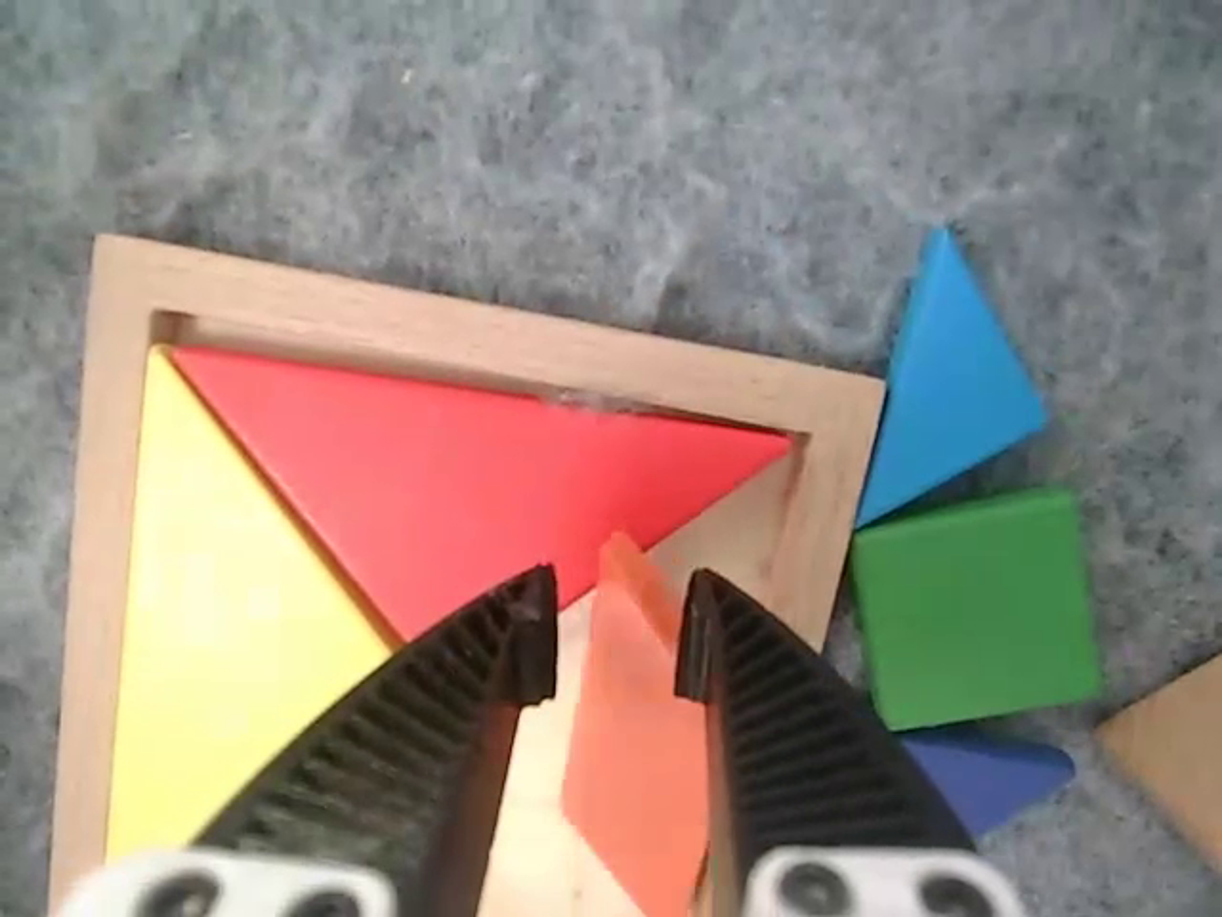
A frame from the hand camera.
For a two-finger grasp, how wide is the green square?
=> 1.4 inches
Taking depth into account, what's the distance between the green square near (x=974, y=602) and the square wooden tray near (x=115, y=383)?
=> 5.6 inches
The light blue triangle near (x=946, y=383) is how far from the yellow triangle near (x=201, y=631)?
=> 5.0 inches
